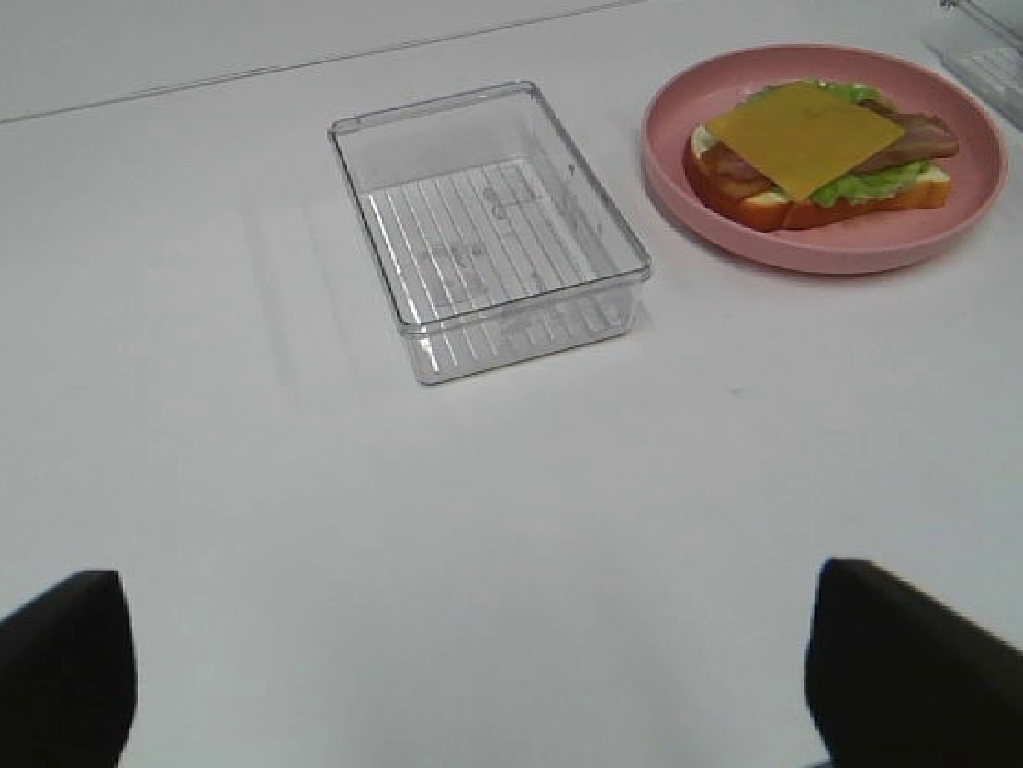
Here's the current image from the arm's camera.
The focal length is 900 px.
Reading the photo right to left like a line of Arabic text, do you come to the sandwich after or before the photo's centre?
a. before
b. after
a
Pushing the plate at pixel x=882, y=241 from its left side in the image, would it travel toward the middle or the edge of the photo?
a. the edge
b. the middle
a
